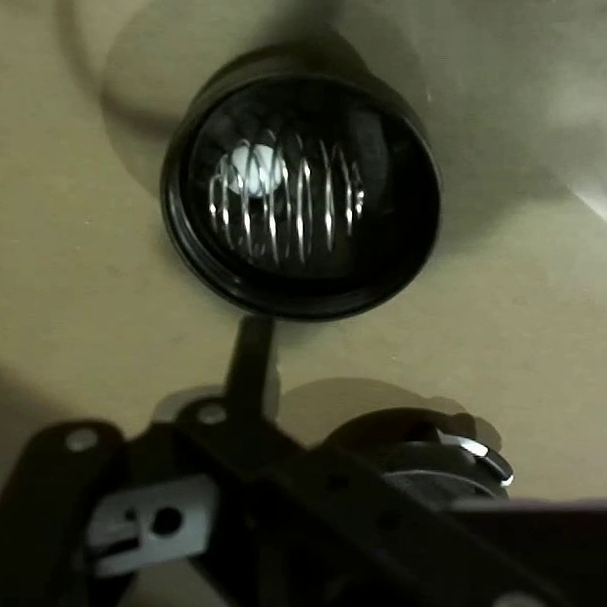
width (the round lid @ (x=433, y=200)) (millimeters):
94
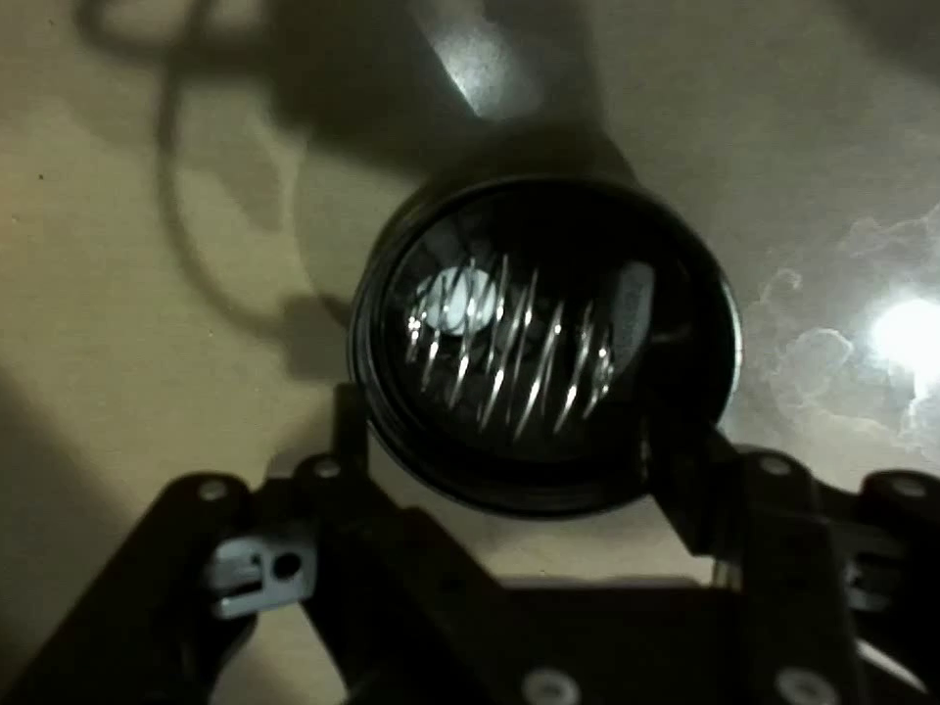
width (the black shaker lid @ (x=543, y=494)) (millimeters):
94
